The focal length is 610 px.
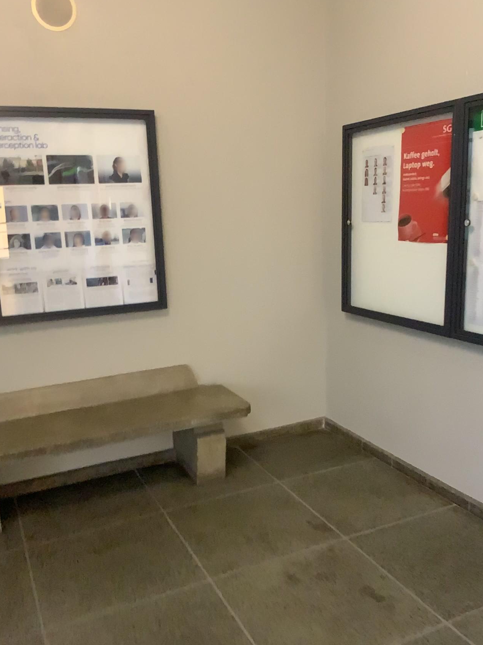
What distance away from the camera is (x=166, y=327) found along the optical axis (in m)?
3.76

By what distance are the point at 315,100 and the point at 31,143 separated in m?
1.78

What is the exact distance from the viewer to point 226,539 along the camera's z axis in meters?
2.89

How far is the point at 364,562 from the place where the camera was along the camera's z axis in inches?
104

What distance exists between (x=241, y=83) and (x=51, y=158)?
122 centimetres

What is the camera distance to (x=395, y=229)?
11.1 feet

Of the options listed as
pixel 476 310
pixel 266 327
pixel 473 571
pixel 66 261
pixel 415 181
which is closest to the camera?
pixel 473 571

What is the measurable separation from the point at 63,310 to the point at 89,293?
0.57ft

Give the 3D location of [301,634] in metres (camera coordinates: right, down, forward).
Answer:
(0.22, 1.15, 2.24)

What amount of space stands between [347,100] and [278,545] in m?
2.57

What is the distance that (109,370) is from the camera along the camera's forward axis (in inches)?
144

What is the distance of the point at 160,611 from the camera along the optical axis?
2403 millimetres

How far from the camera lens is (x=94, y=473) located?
363cm

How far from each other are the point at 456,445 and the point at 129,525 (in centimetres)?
172

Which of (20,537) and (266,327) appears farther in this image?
(266,327)

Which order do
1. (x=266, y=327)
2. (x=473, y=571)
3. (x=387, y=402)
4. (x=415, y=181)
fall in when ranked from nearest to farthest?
(x=473, y=571), (x=415, y=181), (x=387, y=402), (x=266, y=327)

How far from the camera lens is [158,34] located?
3446 millimetres

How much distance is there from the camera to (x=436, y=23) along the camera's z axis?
2969mm

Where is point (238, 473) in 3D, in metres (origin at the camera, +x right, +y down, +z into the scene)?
(-0.02, 0.90, 3.61)

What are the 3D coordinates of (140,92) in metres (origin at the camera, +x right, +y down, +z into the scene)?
(-0.57, -1.29, 3.46)

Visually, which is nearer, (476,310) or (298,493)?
(476,310)

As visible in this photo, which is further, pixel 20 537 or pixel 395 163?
pixel 395 163

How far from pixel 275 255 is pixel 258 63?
1.17 meters
